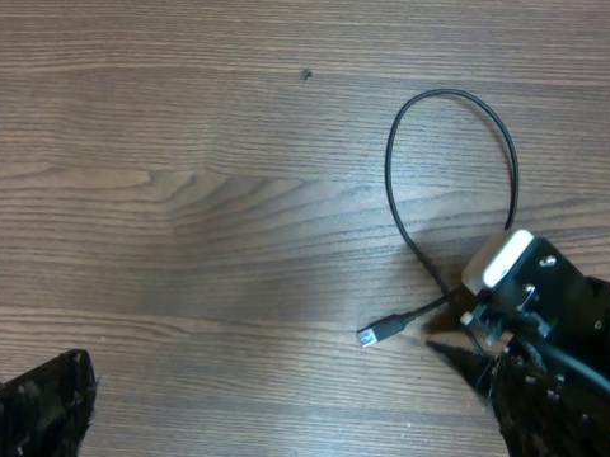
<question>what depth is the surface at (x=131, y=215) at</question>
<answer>35.1 centimeters</answer>
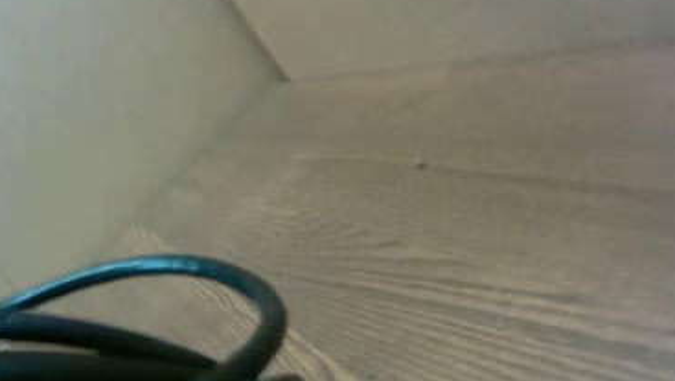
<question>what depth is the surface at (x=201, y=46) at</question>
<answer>107.7 centimeters</answer>
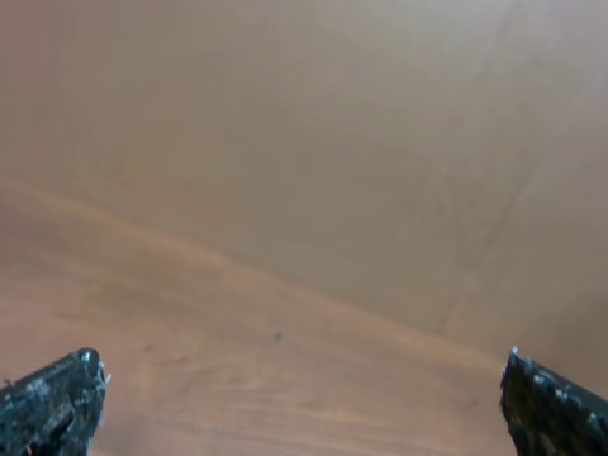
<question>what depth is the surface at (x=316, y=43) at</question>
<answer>55.8 centimeters</answer>
